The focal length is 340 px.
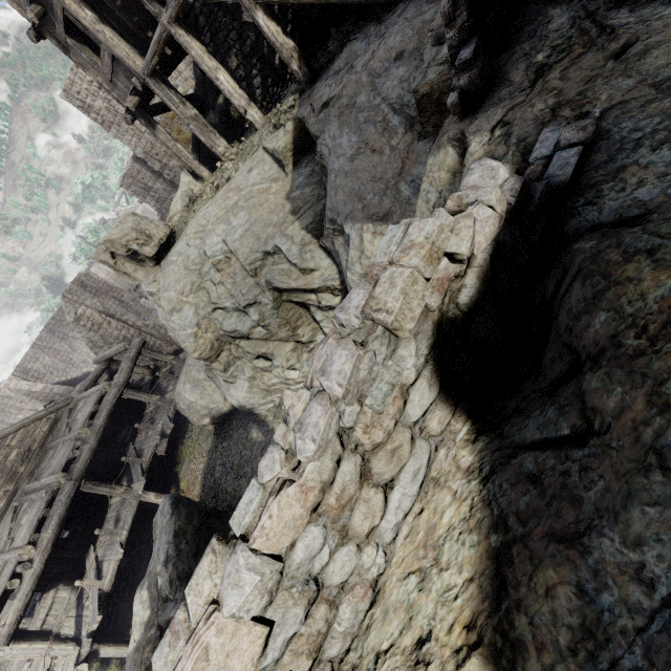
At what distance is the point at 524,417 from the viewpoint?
4.68 feet

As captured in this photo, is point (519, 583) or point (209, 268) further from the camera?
point (209, 268)

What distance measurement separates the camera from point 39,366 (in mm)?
34062

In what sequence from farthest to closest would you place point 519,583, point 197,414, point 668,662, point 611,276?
1. point 197,414
2. point 611,276
3. point 519,583
4. point 668,662

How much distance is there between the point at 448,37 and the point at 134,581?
19249 millimetres

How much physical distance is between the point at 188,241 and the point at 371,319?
36.3 ft

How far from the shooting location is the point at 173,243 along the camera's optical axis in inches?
502

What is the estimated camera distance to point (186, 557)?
8.62 meters

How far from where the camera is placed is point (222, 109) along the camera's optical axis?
12.2 m

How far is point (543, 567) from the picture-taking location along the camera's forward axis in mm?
1115

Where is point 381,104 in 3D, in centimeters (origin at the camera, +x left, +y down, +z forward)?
(-68, -345, 501)

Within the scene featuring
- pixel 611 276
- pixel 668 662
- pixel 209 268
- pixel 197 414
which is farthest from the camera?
pixel 197 414

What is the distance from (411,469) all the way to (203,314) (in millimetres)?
10392

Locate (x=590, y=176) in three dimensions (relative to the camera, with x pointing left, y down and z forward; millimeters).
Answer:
(-1295, -806, 1702)

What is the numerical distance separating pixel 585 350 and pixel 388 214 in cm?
399

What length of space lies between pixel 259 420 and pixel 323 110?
1023 centimetres

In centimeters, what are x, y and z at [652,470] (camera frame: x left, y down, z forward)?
(-95, 40, 100)

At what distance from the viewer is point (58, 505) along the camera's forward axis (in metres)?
11.9

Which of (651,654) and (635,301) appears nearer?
(651,654)

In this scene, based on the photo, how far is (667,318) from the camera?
44.2 inches

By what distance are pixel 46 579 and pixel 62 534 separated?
15238mm

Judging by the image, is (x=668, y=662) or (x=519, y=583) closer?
(x=668, y=662)

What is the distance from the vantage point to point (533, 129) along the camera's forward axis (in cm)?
207
